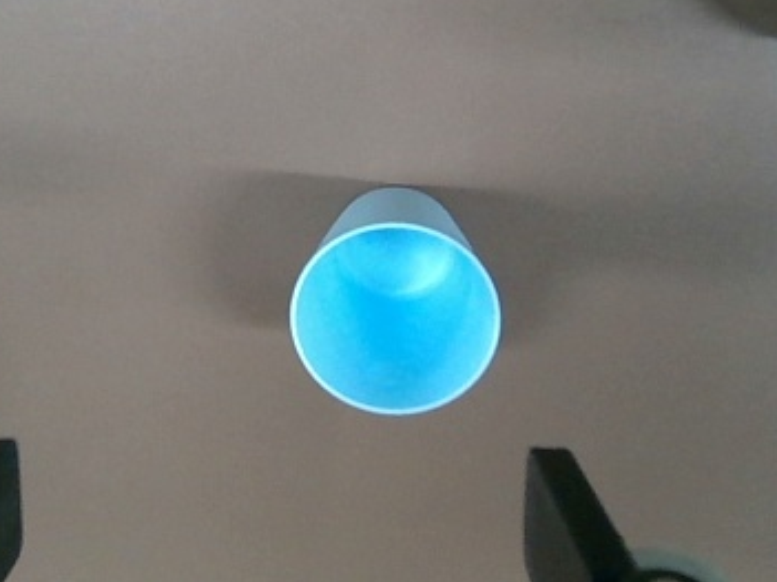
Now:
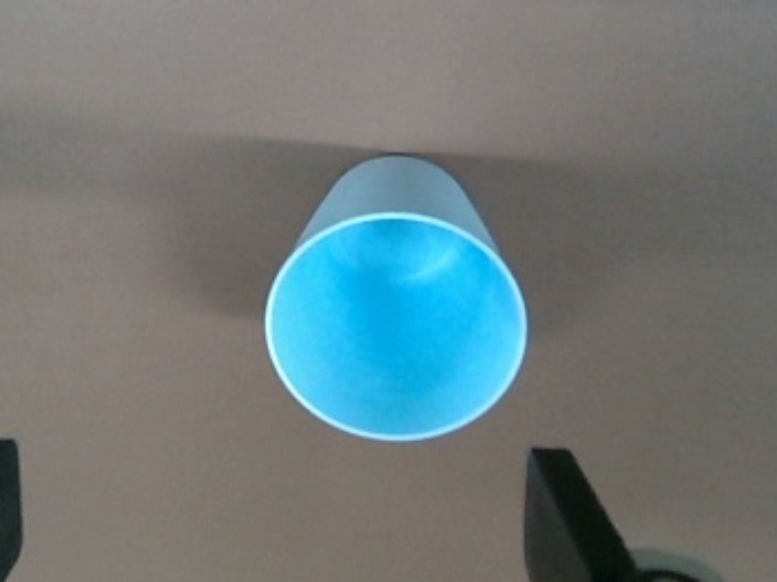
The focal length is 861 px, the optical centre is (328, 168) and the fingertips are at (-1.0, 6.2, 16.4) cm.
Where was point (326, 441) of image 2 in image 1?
[330, 441]
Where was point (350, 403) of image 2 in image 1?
[358, 383]
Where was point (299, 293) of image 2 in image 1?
[317, 295]
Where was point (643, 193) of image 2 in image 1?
[599, 218]
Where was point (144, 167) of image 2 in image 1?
[184, 195]
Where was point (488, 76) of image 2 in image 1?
[470, 121]
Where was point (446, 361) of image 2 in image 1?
[436, 353]
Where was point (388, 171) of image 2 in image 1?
[388, 199]
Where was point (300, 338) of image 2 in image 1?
[317, 331]
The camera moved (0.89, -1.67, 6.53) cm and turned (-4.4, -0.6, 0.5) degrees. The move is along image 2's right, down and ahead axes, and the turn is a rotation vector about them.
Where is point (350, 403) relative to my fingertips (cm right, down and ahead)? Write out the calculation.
In image 1: (358, 383)
Lens distortion: small
Without the rotation = (358, 383) rotated by (4.4, 0.6, -0.5) degrees = (368, 314)
Parallax in y = 314 - 403 = -89 px
Pixels from centre = 314 - 168 = 146 px
Depth = (focal length * move down - pixels from centre * move ahead) / parallax = (861 * (-1.67) - 146 * 6.53) / (-89) = (-1437.87 - 953.38) / (-89) = -2391.25 / (-89) = 26.9 cm
Right of the camera = (x - centre x) * depth / focal length = (350 - 328) * 26.9 / 861 = 0.7 cm
Down from the camera = (y - centre y) * depth / focal length = (403 - 168) * 26.9 / 861 = 7.3 cm
Offset = (right, down, depth) - fingertips = (0.7, 7.3, 26.9) - (-1.0, 6.2, 16.4) = (1.7, 1.1, 10.5) cm
Is that point where the fingertips would close? no
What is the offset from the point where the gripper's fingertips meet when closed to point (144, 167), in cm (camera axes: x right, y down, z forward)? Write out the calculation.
In image 1: (184, 195)
Lens distortion: small
Without the rotation = (184, 195) rotated by (4.4, 0.6, -0.5) degrees = (193, 130)
Parallax in x = 193 - 144 = 49 px
Pixels from centre = 193 - 328 = -135 px
Depth = (focal length * move right - pixels from centre * move ahead) / parallax = (861 * 0.89 - (-135) * 6.53) / 49 = (766.29 - (-881.55)) / 49 = 1647.84 / 49 = 33.6 cm
Right of the camera = (x - centre x) * depth / focal length = (144 - 328) * 33.6 / 861 = -7.2 cm
Down from the camera = (y - centre y) * depth / focal length = (167 - 168) * 33.6 / 861 = 0.0 cm
Offset = (right, down, depth) - fingertips = (-7.2, 0.0, 33.6) - (-1.0, 6.2, 16.4) = (-6.2, -6.2, 17.2) cm
Is that point where the fingertips would close? no
